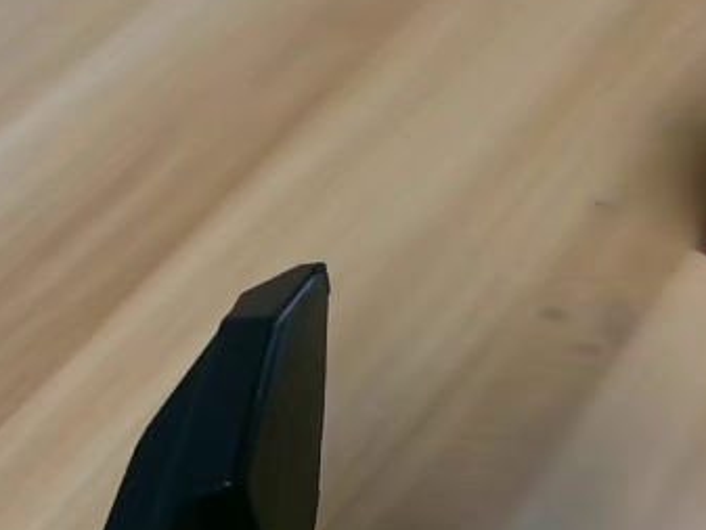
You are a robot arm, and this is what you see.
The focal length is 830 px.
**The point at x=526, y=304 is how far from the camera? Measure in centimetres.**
26.2 centimetres or so.

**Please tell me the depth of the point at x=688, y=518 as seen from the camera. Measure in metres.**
Estimated at 0.224 metres.

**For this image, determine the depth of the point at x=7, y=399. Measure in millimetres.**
The depth is 266 millimetres.

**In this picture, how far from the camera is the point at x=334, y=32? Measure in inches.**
12.8 inches, roughly.

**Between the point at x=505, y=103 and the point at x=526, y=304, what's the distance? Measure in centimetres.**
8.2 centimetres or so.

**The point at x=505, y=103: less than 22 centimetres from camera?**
no

